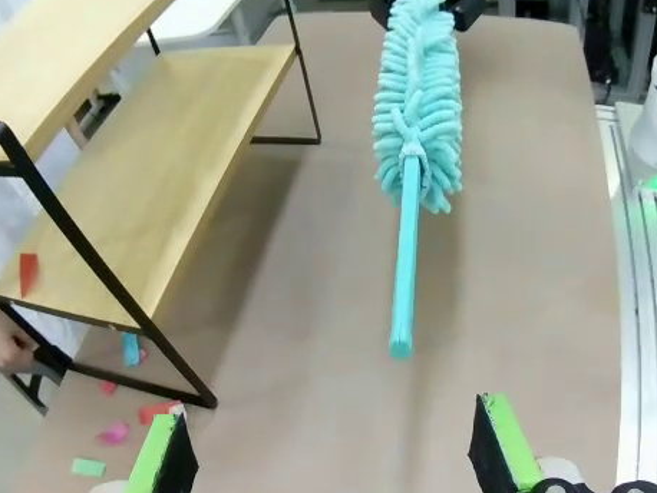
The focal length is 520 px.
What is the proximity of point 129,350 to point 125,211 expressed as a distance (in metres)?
0.18

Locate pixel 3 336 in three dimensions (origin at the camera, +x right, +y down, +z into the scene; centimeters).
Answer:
(-49.5, 13.5, 68.1)

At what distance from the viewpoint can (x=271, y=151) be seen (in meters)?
0.74

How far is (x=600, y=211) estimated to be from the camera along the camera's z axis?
0.58 meters

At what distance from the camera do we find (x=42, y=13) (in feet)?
1.28

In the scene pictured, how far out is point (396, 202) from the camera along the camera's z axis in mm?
634

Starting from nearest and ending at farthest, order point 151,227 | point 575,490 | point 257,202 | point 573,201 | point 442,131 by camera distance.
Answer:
point 575,490 < point 442,131 < point 151,227 < point 573,201 < point 257,202

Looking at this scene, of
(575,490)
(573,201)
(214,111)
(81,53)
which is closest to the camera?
(575,490)

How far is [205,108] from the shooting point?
1.805 feet

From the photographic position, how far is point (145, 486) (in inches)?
3.92

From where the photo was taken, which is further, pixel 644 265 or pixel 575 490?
pixel 644 265

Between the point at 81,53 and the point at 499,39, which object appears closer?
the point at 81,53

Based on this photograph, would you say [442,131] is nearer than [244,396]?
Yes

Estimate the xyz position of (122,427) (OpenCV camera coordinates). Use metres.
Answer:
(-0.216, 0.192, 0.498)

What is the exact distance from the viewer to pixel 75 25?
0.34m

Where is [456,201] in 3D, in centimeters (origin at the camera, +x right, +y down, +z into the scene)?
(15.7, -5.5, 62.2)

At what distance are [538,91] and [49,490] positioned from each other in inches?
33.33

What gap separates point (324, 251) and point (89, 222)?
267 millimetres

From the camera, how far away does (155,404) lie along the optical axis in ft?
1.68

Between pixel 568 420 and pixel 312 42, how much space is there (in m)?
0.77

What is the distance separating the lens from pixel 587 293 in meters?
0.51

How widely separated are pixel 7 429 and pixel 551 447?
169.5 cm

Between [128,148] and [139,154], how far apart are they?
2.3cm
